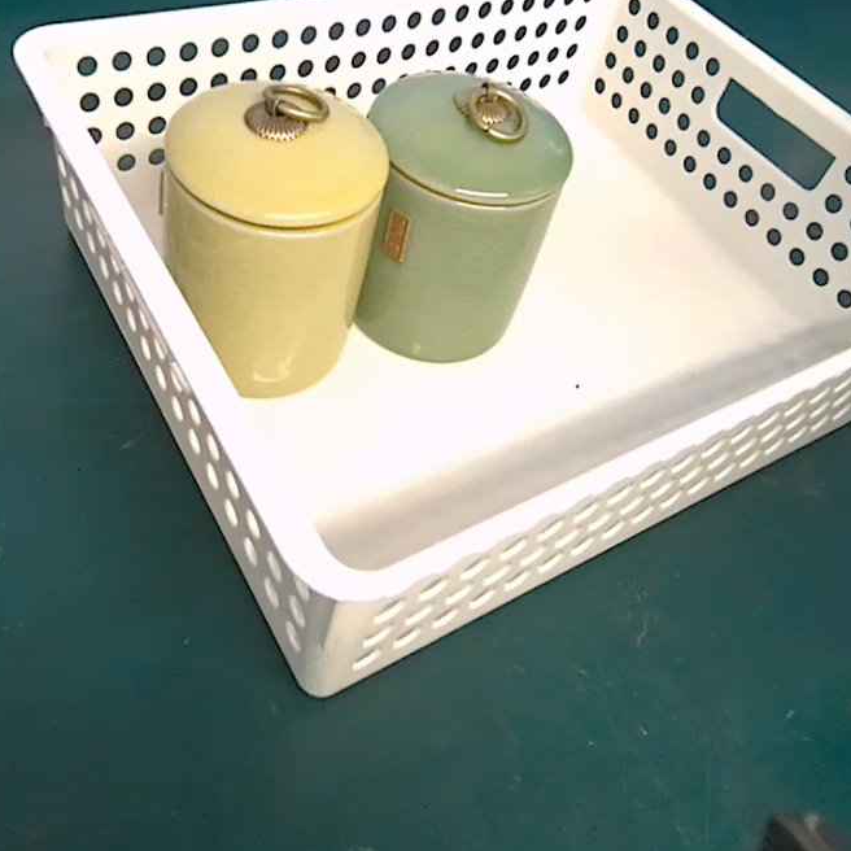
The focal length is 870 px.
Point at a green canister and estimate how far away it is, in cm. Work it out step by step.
Position in the image: (475, 140)
Endpoints: (456, 360), (475, 76)
Apparent span = √((475 - 456)² + (360 - 76)²) = 285 px
Physical span ≈ 10.4 cm
Distance from the camera = focal length · physical span / apparent span = 870 · 10.4 / 285 = 31.7 cm
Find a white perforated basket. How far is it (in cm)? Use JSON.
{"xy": [405, 492], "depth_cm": 31.7}
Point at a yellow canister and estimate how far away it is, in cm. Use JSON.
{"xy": [275, 162], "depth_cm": 28.2}
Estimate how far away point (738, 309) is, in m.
0.413
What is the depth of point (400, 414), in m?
0.338
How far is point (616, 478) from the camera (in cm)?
24.2
